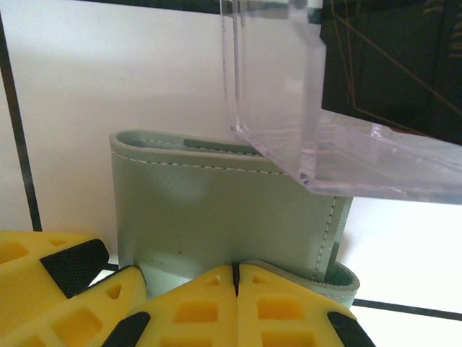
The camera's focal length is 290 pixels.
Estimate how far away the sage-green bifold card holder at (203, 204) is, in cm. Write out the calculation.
True span ≈ 7.1 cm
Edge pixels: (117, 212), (344, 222)
Span in pixels = sqrt((344 - 117)^2 + (222 - 212)^2) = 227 px
Distance = focal length * true span / span in pixels = 290 * 7.1 / 227 = 9.1 cm
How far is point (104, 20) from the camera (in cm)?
8.4
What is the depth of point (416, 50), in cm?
5.0
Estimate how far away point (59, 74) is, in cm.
9.2
